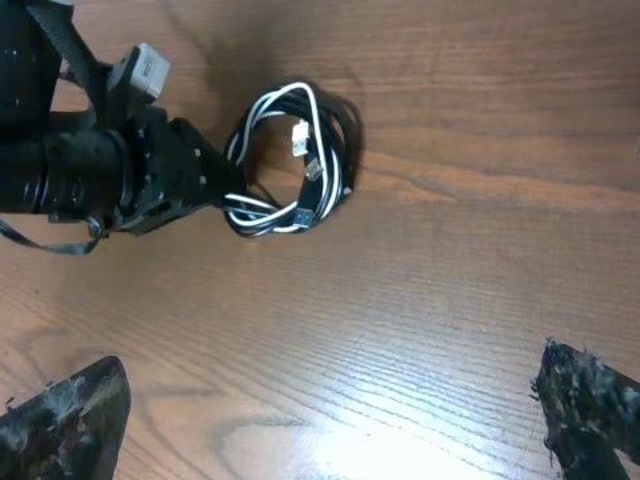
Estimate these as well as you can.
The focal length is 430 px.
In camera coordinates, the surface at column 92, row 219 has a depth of 11 in.
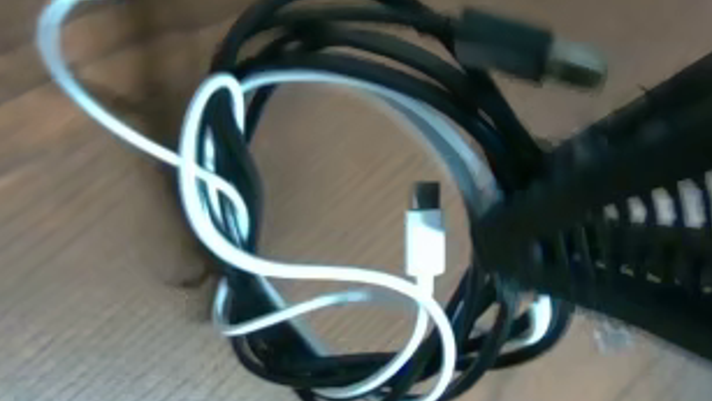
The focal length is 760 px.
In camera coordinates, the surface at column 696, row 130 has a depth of 5 in.
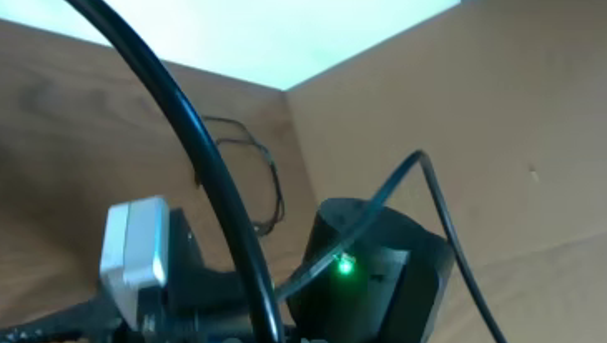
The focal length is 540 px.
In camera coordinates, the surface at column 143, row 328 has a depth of 8 in.
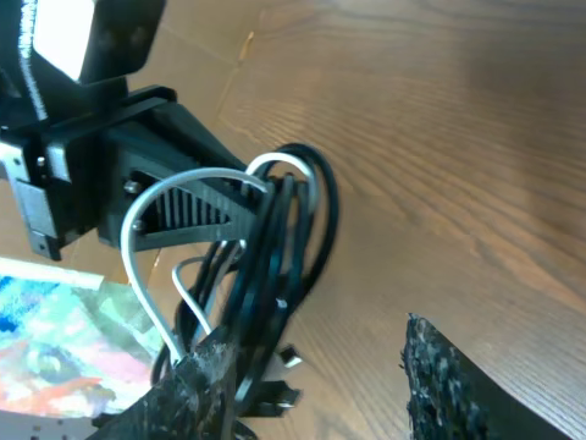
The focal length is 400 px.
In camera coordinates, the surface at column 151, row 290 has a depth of 38 in.
